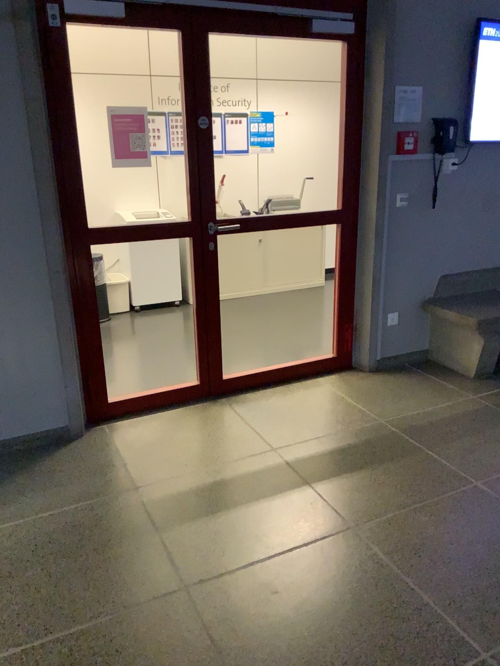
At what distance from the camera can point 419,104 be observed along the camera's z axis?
3432 millimetres

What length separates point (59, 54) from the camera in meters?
2.62

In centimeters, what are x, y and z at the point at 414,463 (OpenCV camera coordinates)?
(80, 67, 269)

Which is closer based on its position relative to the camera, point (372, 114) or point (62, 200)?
point (62, 200)

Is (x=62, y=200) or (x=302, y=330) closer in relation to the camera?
(x=62, y=200)

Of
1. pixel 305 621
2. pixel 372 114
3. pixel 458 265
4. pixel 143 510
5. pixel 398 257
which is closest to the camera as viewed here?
pixel 305 621

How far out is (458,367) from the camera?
3689mm

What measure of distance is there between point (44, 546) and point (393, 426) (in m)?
1.86

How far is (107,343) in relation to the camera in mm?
3748

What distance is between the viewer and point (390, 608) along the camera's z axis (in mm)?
1851

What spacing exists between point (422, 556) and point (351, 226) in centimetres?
212

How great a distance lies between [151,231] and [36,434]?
1250mm

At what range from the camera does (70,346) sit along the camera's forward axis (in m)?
2.88

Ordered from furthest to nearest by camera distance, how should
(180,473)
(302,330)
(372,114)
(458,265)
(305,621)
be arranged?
(302,330), (458,265), (372,114), (180,473), (305,621)

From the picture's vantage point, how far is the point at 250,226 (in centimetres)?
329

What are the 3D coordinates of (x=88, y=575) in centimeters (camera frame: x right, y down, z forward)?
(-58, 91, 201)

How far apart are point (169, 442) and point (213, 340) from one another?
0.71m

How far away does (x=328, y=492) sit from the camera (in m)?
2.48

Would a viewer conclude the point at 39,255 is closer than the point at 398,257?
Yes

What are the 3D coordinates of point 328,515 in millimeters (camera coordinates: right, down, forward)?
(333, 798, 2320)

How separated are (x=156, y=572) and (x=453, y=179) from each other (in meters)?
3.05

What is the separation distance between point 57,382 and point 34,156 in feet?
3.75

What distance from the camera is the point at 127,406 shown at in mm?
3234
